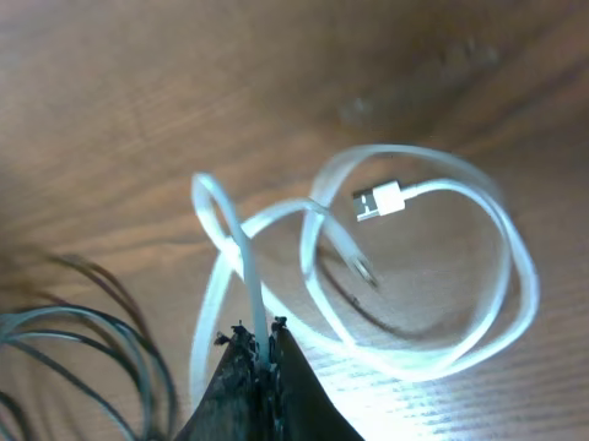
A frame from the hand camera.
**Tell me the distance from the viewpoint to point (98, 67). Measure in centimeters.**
It's roughly 27 centimeters from the lens.

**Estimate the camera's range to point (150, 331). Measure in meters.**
Estimated at 0.26 meters.

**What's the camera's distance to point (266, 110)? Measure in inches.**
Maybe 9 inches.

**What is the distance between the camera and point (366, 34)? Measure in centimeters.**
23 centimeters or so.

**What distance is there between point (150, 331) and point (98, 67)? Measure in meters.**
0.19 meters

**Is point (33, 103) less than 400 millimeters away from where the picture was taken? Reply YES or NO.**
YES

